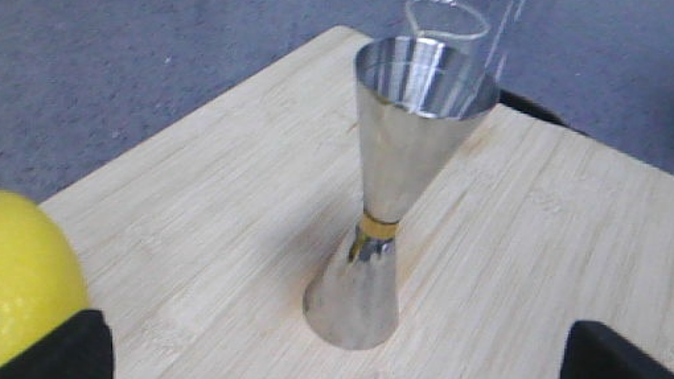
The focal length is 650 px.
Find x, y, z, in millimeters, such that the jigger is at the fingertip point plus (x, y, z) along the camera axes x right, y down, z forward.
(24, -70, 110)
